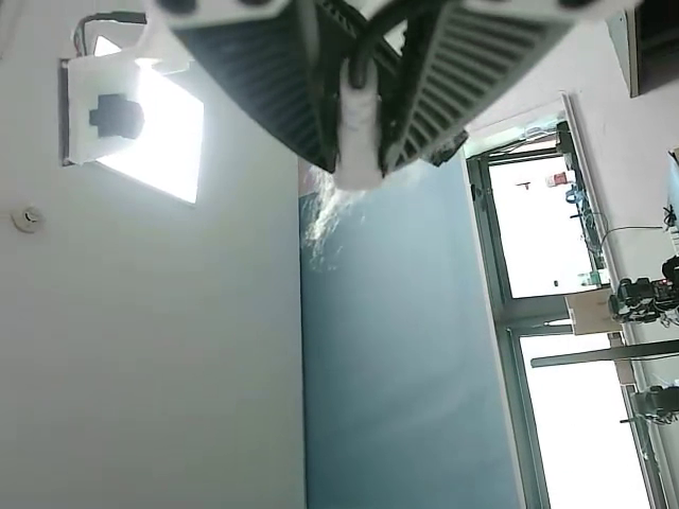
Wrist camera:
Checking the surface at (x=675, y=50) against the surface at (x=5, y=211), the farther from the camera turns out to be the surface at (x=675, y=50).
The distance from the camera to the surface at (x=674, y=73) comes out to 1.9 meters.
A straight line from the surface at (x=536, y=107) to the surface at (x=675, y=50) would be 0.6 meters long.
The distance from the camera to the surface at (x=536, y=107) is 2.1 meters.
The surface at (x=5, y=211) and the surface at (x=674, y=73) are 2.3 meters apart.
